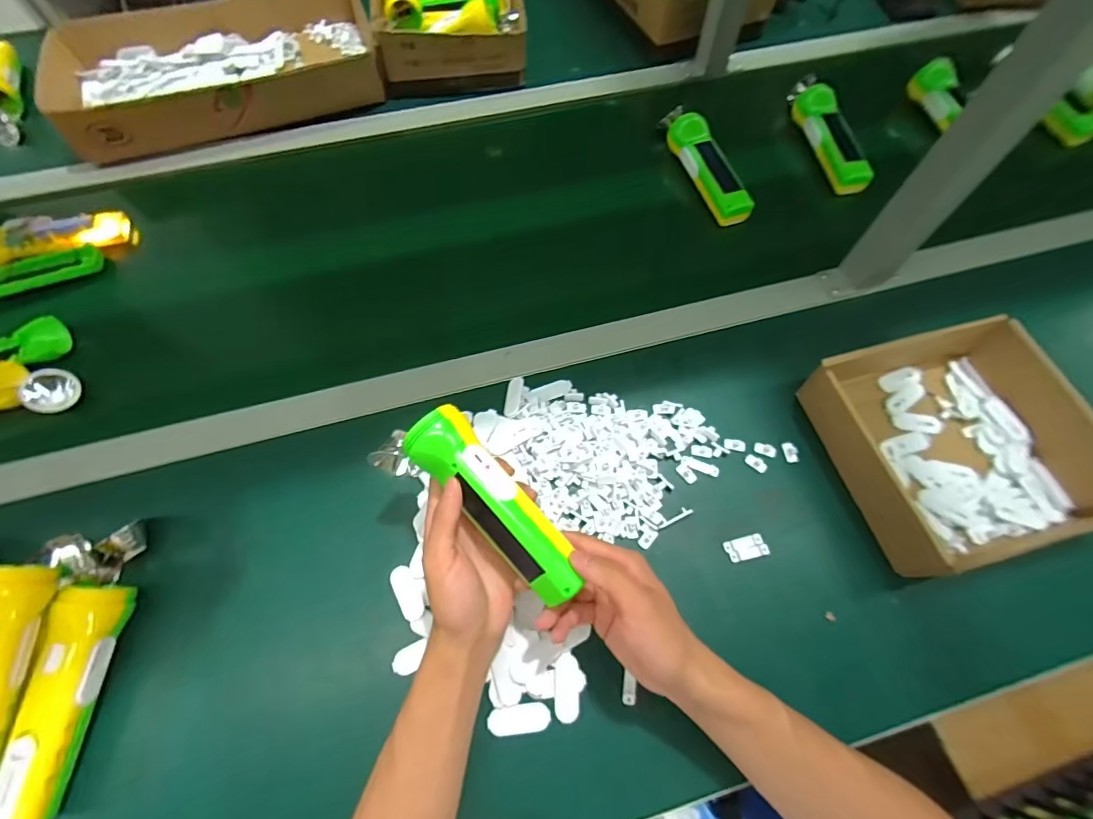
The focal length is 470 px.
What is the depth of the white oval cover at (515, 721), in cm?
38.7
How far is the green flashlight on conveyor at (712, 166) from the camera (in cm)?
62.3
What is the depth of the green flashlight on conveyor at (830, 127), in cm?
64.6
